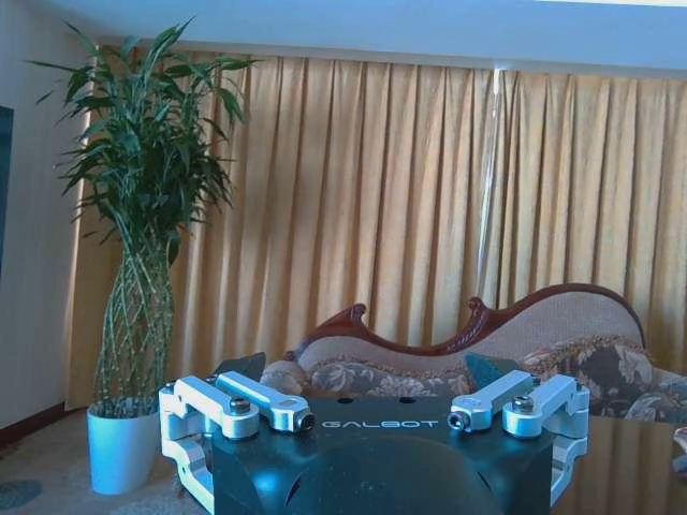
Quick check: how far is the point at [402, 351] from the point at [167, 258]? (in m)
1.26
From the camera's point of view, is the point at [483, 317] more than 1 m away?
yes
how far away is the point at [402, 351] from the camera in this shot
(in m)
2.01
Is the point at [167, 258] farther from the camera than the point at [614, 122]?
no
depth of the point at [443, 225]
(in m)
2.58
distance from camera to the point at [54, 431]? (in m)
2.39
